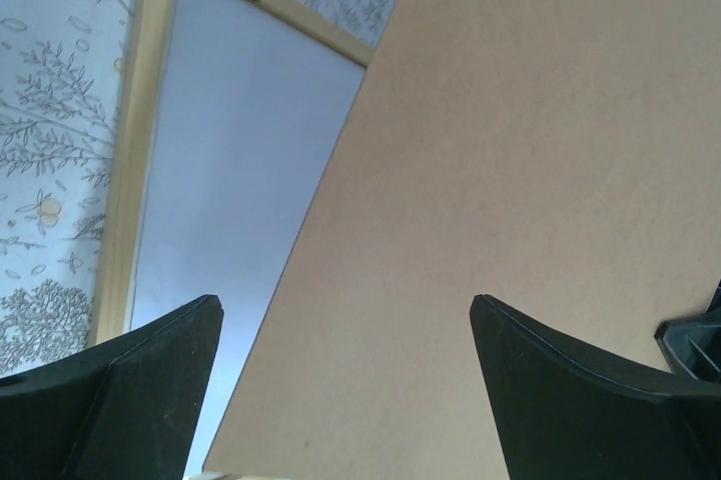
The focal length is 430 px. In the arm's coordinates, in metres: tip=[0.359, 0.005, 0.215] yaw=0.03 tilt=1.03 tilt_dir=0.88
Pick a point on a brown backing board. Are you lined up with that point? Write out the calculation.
Brown backing board: at (557, 144)
Going straight down, the gripper lands at: (289, 282)
Error right in the picture ≈ 0.144 m
Error up in the picture ≈ 0.058 m
Picture right, in the arm's axes = (cos(yaw), sin(yaw)) = (cos(0.03), sin(0.03)) = (1.000, 0.030)
Picture up, in the arm's axes = (-sin(yaw), cos(yaw)) = (-0.030, 1.000)
Move = error right · picture right + error up · picture up = 0.144 · (1.000, 0.030) + 0.058 · (-0.030, 1.000) = (0.142, 0.062) m
Goal = tip + move = (0.359, 0.005) + (0.142, 0.062) = (0.501, 0.067) m
Length of the move = √(0.142² + 0.062²) = 0.155 m
Lined up (within 0.02 m)? 0.155 ≥ 0.02, so no
